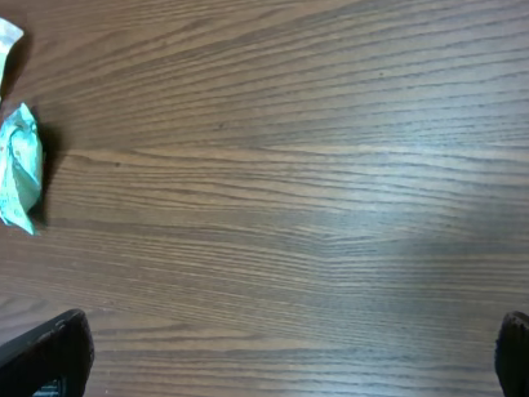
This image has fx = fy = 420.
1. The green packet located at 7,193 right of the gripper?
No.
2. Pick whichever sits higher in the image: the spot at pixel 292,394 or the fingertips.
The fingertips.
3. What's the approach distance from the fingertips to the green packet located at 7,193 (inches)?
12 in.
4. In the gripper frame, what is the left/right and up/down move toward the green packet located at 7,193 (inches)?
Left: 11 in / down: 4 in.
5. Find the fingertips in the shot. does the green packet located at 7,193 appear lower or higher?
Higher.
